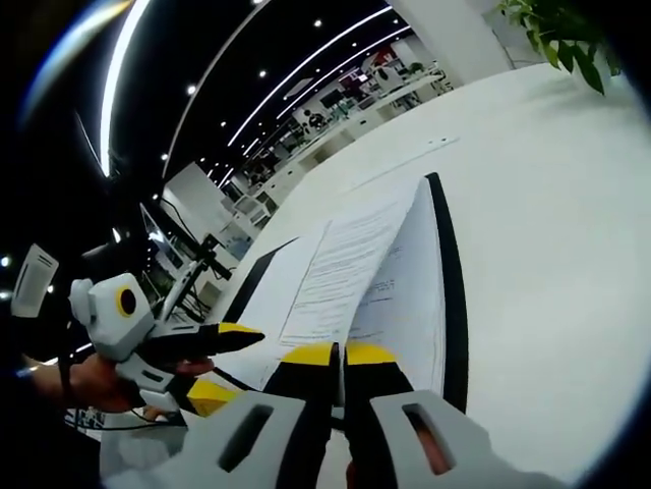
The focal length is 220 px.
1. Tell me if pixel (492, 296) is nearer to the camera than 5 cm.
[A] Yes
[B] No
[B]
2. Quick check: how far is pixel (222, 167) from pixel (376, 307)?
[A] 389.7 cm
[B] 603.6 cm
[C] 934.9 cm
[B]
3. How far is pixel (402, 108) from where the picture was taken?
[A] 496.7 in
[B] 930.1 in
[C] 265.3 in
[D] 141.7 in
[D]
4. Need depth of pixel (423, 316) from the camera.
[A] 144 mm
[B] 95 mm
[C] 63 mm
[A]
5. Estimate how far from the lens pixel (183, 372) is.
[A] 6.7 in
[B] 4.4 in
[A]
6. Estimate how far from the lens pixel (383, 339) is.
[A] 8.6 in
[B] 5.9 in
[B]
